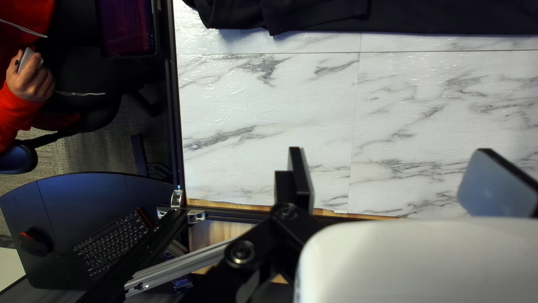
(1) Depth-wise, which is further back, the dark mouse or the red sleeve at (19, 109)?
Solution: The dark mouse
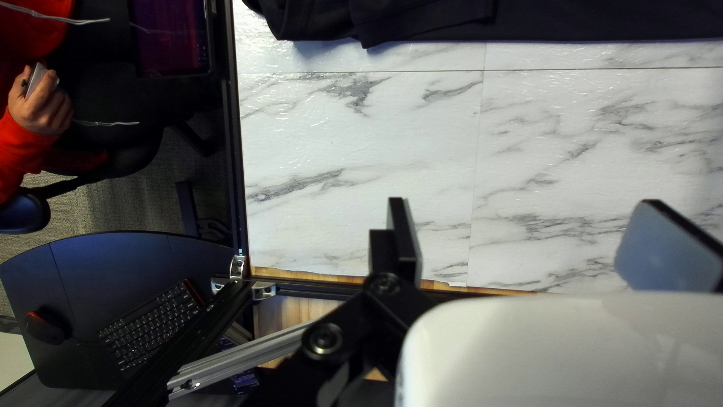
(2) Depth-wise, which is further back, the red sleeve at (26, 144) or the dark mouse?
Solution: The dark mouse
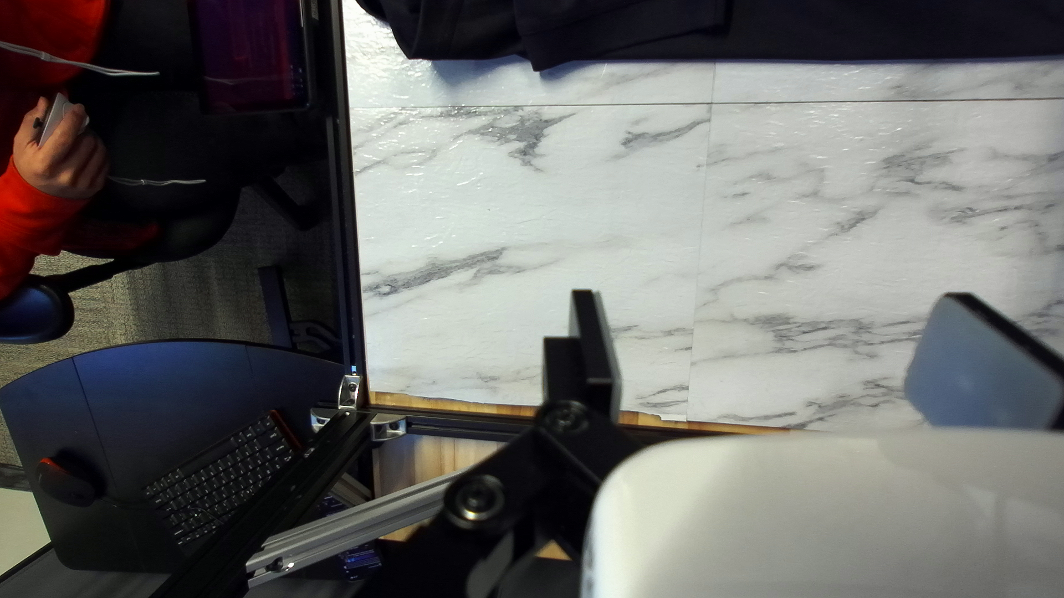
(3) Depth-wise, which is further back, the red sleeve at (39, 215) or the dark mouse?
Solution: The dark mouse
